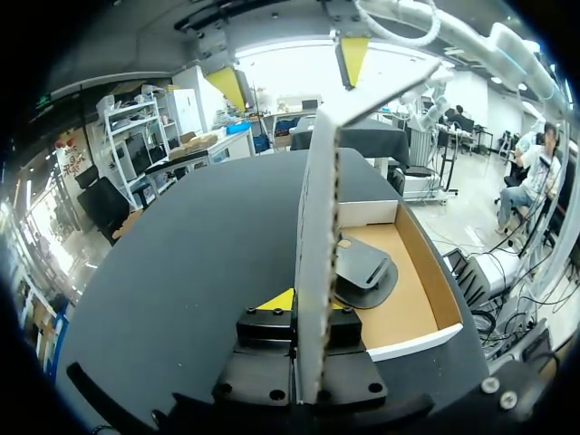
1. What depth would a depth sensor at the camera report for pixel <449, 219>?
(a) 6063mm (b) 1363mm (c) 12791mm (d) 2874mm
(b) 1363mm
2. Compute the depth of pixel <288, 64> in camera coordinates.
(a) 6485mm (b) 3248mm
(b) 3248mm
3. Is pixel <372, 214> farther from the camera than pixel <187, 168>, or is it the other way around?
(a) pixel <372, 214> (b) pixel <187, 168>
(b) pixel <187, 168>
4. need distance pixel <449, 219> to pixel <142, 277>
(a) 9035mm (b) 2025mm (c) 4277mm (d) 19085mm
(b) 2025mm
